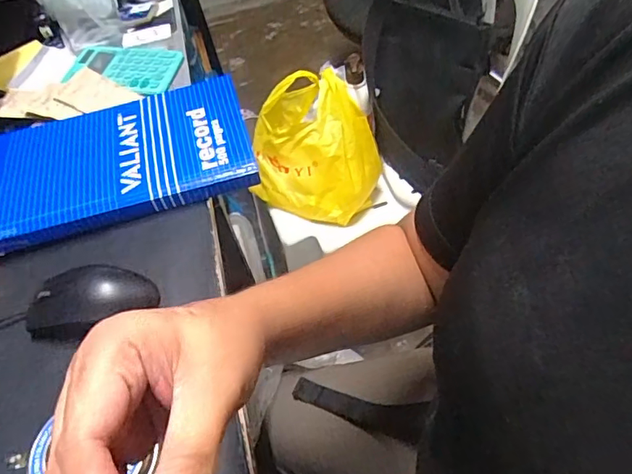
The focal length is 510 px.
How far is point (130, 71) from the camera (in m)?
0.691
